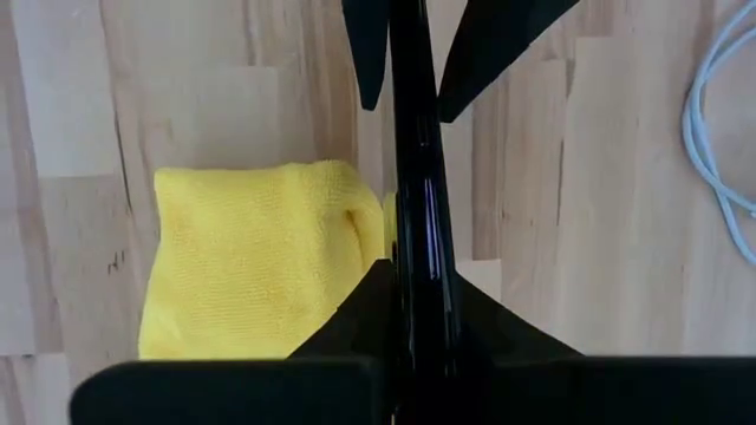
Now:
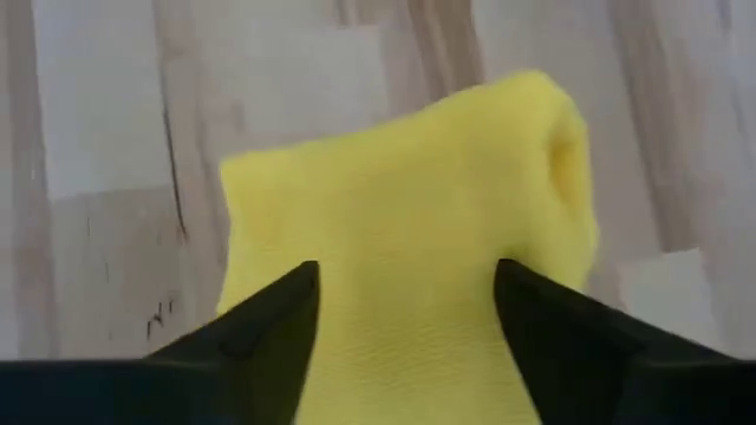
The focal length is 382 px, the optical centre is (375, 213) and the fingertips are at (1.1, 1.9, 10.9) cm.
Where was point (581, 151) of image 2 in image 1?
[364, 214]
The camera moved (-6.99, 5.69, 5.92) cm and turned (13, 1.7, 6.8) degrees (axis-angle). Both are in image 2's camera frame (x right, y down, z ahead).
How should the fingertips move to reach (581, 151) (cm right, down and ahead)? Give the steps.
Match in image 1: (364, 214)
Lens distortion: small
With the camera's turn undone = (364, 214) rotated by (-13, -1.7, -6.8) degrees = (358, 304)
Parallax in x = 358 - 581 = -223 px
Pixels from centre = 358 - 375 = -17 px
Depth = (focal length * move right - pixels from centre * move ahead) / parallax = (382 * (-6.99) - (-17) * 5.92) / (-223) = (-2670.18 - (-100.64)) / (-223) = -2569.54 / (-223) = 11.5 cm
Right of the camera = (x - centre x) * depth / focal length = (581 - 375) * 11.5 / 382 = 6.2 cm
Down from the camera = (y - centre y) * depth / focal length = (151 - 213) * 11.5 / 382 = -1.9 cm
Offset = (right, down, depth) - fingertips = (6.2, -1.9, 11.5) - (1.1, 1.9, 10.9) = (5.1, -3.8, 0.6) cm
Between the fingers? no
